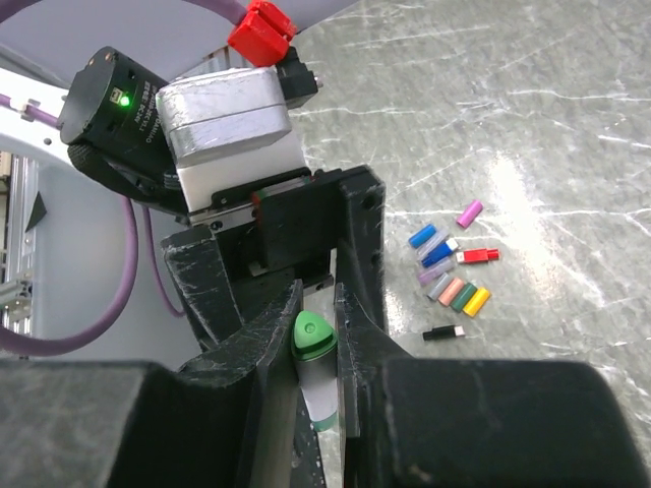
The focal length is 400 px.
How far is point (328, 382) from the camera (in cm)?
12.5
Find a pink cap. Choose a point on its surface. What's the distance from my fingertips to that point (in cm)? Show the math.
Where the fingertips would meet: at (318, 291), depth ≈ 14.9 cm
Pink cap: at (475, 207), depth ≈ 42.0 cm
Forward = object depth - fingertip depth = 42.0 - 14.9 = 27.1 cm
Right of the fingertips ≈ 15.5 cm
Down from the fingertips ≈ -5.4 cm
Total distance = √(forward² + right² + down²) = √(27.1² + 15.5² + (-5.4)²) = 31.7 cm
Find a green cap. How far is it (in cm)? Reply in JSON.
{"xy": [315, 336], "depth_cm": 11.7}
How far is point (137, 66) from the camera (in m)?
0.205
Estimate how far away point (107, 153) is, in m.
0.202
